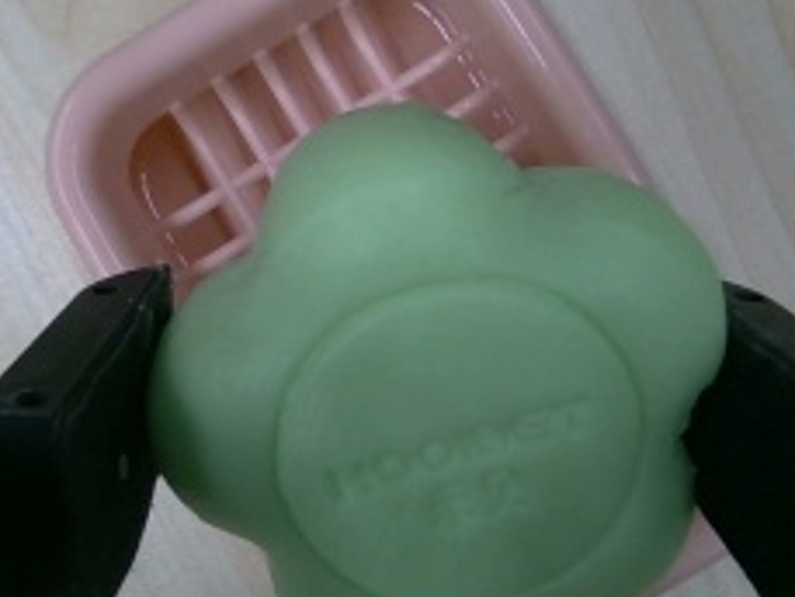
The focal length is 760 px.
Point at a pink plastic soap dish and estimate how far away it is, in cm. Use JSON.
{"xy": [383, 12], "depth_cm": 13.2}
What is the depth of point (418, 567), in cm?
7.4
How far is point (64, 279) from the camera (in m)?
0.16
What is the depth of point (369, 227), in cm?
6.9
